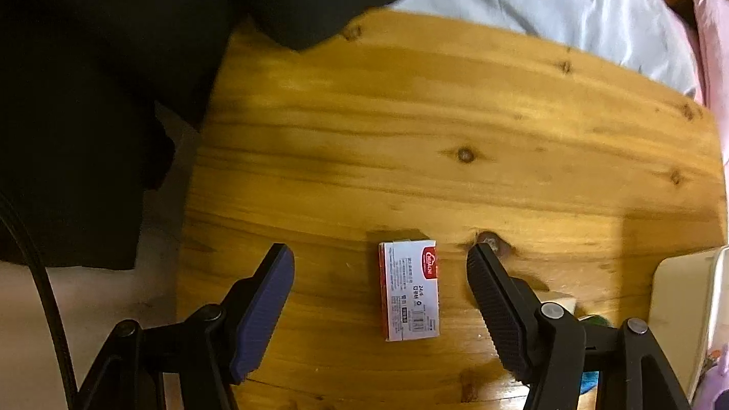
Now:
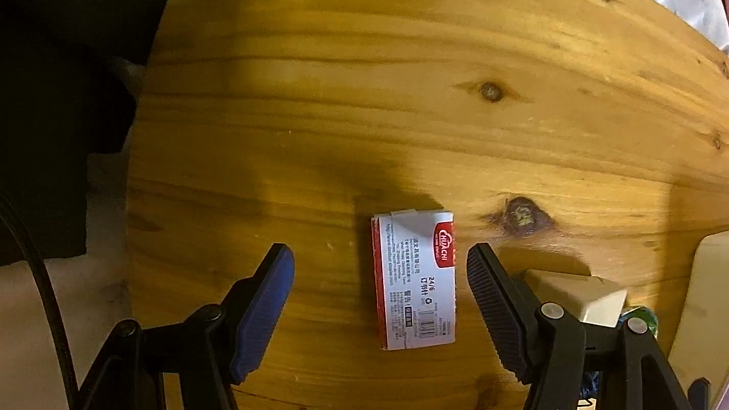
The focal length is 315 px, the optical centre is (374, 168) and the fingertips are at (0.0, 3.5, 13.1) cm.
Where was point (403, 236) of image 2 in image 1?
[400, 256]
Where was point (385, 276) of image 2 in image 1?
[388, 284]
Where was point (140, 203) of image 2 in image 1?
[197, 230]
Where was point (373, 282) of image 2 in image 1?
[379, 290]
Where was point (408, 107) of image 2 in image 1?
[404, 167]
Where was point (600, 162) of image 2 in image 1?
[553, 204]
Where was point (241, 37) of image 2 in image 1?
[282, 109]
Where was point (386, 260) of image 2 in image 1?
[389, 273]
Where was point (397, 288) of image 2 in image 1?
[396, 293]
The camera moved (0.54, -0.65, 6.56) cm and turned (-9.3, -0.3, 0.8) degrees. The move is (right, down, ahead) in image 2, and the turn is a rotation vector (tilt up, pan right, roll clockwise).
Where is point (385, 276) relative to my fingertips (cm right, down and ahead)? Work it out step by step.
In image 1: (388, 284)
Lens distortion: small
With the camera's turn undone = (388, 284) rotated by (9.3, 0.3, -0.8) degrees = (390, 229)
Parallax in y = 229 - 276 = -47 px
Pixels from centre = 229 - 168 = 61 px
Depth = (focal length * move down - pixels from centre * move ahead) / parallax = (315 * (-0.65) - 61 * 6.56) / (-47) = (-204.75 - 400.16) / (-47) = -604.91 / (-47) = 12.9 cm
Right of the camera ~ 0.5 cm
Down from the camera ~ 4.6 cm
From the fingertips = (right, down, depth) - fingertips = (0.5, 4.6, 12.9) - (0.0, 3.5, 13.1) = (0.5, 1.1, -0.2) cm
Between the fingers? maybe
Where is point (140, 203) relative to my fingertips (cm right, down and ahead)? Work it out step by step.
In image 1: (197, 230)
Lens distortion: too large to triangulate
Depth ~ 15.2 cm
Right of the camera ~ -14.2 cm
Down from the camera ~ 2.1 cm
From the fingertips = (right, down, depth) - fingertips = (-14.2, 2.1, 15.2) - (0.0, 3.5, 13.1) = (-14.2, -1.4, 2.1) cm
Between the fingers? no
